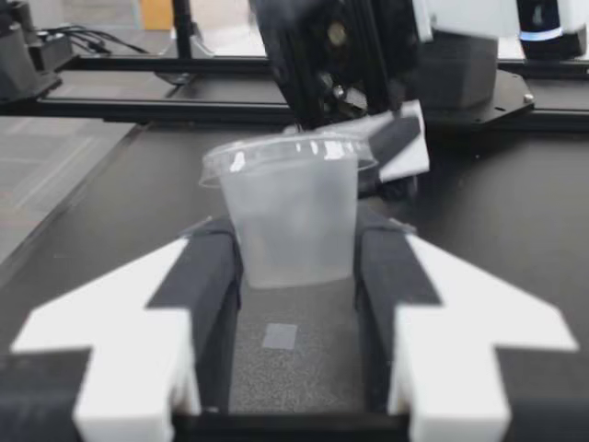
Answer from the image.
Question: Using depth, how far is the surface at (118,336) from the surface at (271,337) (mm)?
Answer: My estimate is 287 mm.

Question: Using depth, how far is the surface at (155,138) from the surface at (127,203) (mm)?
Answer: My estimate is 139 mm.

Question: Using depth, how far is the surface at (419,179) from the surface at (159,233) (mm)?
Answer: My estimate is 234 mm.

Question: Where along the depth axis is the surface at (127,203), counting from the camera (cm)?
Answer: 49.2 cm from the camera.

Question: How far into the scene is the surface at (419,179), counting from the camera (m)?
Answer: It's about 0.526 m away.

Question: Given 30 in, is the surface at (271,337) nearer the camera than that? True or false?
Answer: true

